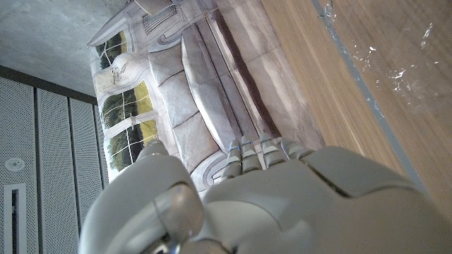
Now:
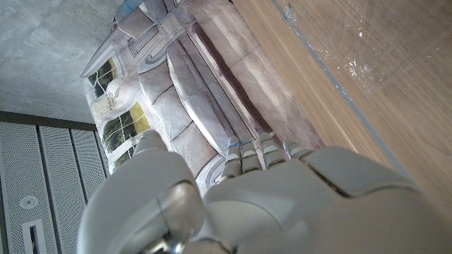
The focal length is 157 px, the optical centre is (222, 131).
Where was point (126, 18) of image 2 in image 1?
out of view
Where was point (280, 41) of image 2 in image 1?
[307, 42]
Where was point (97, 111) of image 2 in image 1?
[99, 83]
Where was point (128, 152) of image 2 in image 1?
[126, 131]
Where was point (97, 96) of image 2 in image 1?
[102, 68]
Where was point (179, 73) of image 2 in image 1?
[191, 59]
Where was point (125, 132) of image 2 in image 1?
[126, 110]
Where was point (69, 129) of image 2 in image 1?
[68, 97]
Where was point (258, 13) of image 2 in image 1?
[287, 9]
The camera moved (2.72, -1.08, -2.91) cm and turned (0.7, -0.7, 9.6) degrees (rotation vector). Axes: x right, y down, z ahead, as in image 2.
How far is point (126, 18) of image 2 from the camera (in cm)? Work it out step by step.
Same point in image 1: out of view, so can't triangulate
Estimated depth ≈ 86.4 cm
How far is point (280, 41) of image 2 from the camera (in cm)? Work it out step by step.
Same point in image 1: (307, 42)
Lens distortion: small, but non-square pixels can throw off triangulation
Estimated depth ≈ 43.9 cm
